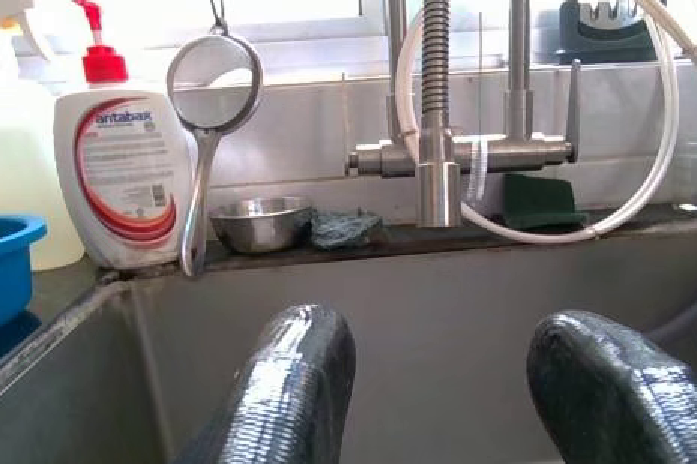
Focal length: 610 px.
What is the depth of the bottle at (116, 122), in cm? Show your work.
True span ≈ 18.4 cm
Opposite edges: (97, 6), (141, 265)
Span in the image = √((141 - 97)² + (265 - 6)²) = 263 px
Depth = focal length × true span / span in the image = 610 × 18.4 / 263 = 42.7 cm
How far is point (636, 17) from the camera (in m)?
0.529
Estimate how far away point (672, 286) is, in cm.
51.7
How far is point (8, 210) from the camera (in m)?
0.454
